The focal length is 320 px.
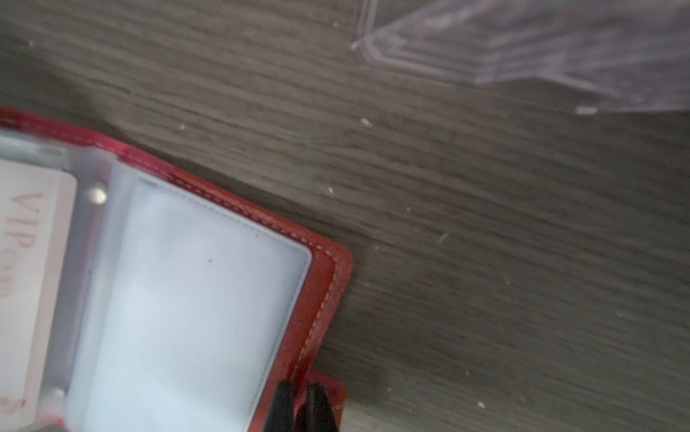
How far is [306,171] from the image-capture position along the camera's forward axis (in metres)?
0.089

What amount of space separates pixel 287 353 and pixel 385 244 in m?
0.042

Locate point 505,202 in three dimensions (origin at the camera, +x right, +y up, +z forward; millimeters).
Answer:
(41, 3, 91)

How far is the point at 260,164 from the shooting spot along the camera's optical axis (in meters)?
0.089

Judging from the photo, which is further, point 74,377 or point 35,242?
point 74,377

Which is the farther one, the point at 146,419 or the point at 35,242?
the point at 146,419

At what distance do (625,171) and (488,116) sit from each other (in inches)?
1.40

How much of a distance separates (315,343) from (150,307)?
0.051m

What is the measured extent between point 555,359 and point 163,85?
132mm

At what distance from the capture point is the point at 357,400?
105 millimetres

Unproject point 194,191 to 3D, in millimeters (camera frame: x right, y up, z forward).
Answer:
(-44, 7, 89)

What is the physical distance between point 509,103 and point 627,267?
0.167 feet

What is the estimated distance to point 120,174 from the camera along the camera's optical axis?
8.8 centimetres

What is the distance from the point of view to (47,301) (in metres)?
0.082

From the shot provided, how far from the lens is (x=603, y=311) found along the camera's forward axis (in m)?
0.097

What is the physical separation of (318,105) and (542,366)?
9.4 cm

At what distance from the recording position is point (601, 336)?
0.098 m

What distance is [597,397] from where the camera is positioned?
0.102m

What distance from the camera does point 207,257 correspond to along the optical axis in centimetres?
9.0

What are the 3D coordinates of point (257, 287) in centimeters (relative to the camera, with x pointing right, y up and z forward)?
(-2.6, -1.9, 9.2)
